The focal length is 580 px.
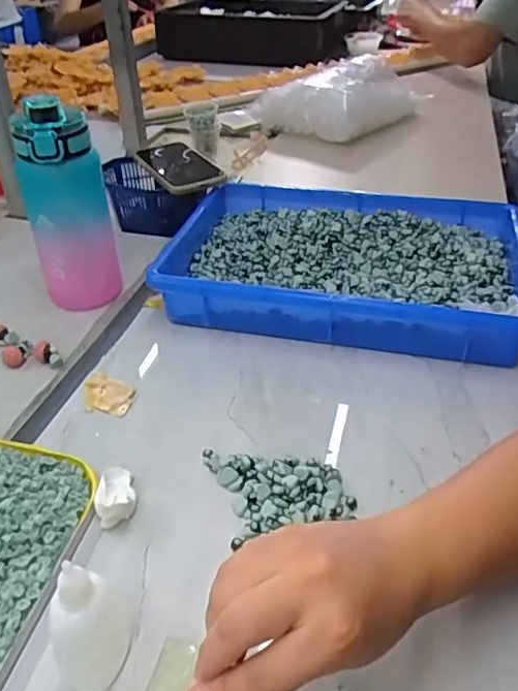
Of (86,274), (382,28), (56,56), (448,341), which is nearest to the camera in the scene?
(448,341)

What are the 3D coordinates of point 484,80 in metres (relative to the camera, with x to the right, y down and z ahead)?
(0.551, -0.649, 1.373)

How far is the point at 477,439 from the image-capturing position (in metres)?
0.478

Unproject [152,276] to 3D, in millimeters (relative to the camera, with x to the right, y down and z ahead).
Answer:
(-103, -68, 568)

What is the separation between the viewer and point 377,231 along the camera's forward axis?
2.232 ft

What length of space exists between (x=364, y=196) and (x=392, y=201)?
0.035 meters

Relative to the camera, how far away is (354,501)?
1.404 feet

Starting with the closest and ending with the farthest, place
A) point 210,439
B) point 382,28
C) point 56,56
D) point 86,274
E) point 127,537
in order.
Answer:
1. point 127,537
2. point 210,439
3. point 86,274
4. point 56,56
5. point 382,28

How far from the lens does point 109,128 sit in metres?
1.148

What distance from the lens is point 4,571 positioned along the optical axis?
387 millimetres

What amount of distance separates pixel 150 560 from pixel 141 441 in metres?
0.106

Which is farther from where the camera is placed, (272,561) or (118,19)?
(118,19)

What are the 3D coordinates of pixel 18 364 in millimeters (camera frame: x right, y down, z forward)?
(-227, 17, 559)

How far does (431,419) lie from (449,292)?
135 mm

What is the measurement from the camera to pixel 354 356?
568 mm

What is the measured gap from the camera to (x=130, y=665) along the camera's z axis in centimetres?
35.0

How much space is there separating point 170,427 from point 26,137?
28.9cm

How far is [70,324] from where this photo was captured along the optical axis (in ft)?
2.008

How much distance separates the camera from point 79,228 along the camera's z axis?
575 millimetres

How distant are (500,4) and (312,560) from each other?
1.336 m

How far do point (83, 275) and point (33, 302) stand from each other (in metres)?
0.080

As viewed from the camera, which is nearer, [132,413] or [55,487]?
[55,487]
